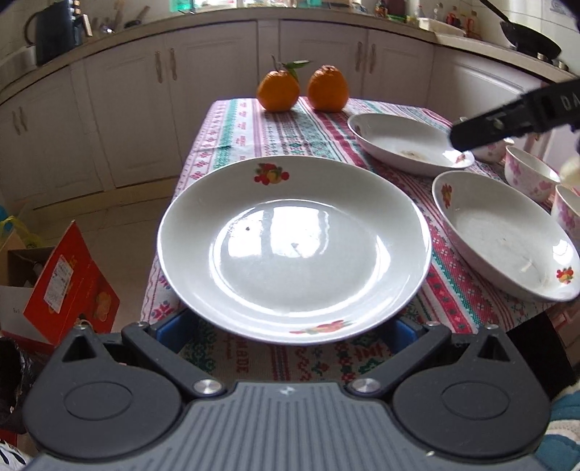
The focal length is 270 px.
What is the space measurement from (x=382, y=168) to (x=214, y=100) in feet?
3.08

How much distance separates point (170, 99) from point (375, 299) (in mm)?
1134

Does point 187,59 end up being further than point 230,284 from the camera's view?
Yes

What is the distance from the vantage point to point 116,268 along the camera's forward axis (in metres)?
0.92

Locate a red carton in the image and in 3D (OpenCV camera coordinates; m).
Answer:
[73, 286], at (-0.561, 0.113, 0.536)

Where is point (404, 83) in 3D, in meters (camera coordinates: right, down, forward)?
(0.556, -0.760, 1.035)

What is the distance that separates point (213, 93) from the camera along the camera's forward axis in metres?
0.96

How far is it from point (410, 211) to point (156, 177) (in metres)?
1.25

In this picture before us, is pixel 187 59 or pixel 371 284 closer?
pixel 371 284

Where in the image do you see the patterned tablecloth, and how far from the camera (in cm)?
(276,141), 35.0 cm

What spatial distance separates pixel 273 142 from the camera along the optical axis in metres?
0.34

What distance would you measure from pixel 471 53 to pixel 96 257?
5.943 ft

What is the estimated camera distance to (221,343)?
13.8 cm

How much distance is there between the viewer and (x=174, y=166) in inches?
45.05

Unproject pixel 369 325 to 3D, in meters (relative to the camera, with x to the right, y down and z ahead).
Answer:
(0.036, 0.036, 0.111)

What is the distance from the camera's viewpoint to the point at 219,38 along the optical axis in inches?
31.39

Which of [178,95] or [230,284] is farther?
[178,95]

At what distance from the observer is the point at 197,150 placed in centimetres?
32.6

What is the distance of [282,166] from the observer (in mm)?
240
